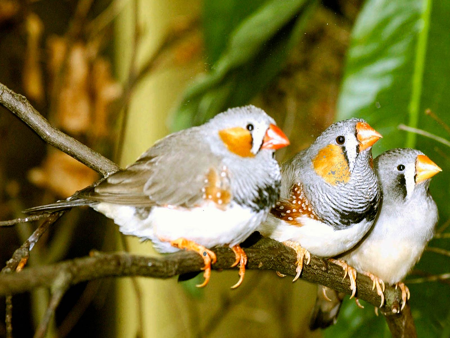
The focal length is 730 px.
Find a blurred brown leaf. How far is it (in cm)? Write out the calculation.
Pixel: (75, 93)
Endpoints: (71, 133), (78, 42)
Size in pixels = √((78 − 71)² + (133 − 42)²) = 91 px
Actual size ≈ 6.2 cm
Depth = focal length × actual size / size in pixels = 730 × 6.2 / 91 = 49.7 cm
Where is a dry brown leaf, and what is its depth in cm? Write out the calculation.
Pixel: (33, 60)
Endpoints: (33, 13), (35, 100)
Size in pixels = √((35 − 33)² + (100 − 13)²) = 87 px
Actual size ≈ 5.6 cm
Depth = focal length × actual size / size in pixels = 730 × 5.6 / 87 = 47.0 cm
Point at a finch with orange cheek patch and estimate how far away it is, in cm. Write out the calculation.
Pixel: (196, 186)
Endpoints: (25, 211), (288, 143)
Size in pixels = √((288 − 25)² + (211 − 143)²) = 272 px
Actual size ≈ 8.9 cm
Depth = focal length × actual size / size in pixels = 730 × 8.9 / 272 = 23.9 cm
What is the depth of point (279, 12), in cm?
34.9
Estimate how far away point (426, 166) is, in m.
0.292
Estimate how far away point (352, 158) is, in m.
0.274
